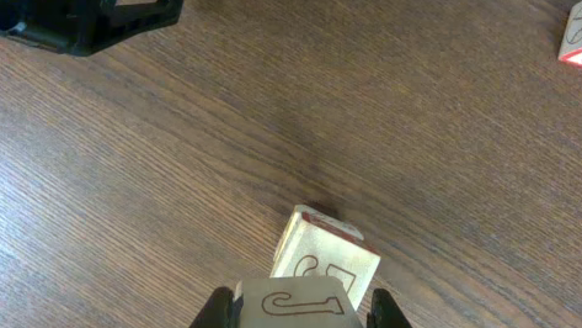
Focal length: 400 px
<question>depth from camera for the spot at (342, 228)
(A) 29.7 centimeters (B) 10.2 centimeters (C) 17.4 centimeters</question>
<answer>(C)</answer>
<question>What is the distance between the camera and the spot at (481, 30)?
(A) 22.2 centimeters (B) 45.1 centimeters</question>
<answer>(A)</answer>
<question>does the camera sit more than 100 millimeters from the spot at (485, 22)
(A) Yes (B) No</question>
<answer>(A)</answer>
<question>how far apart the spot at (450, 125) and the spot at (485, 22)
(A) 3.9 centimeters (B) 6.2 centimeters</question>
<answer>(B)</answer>
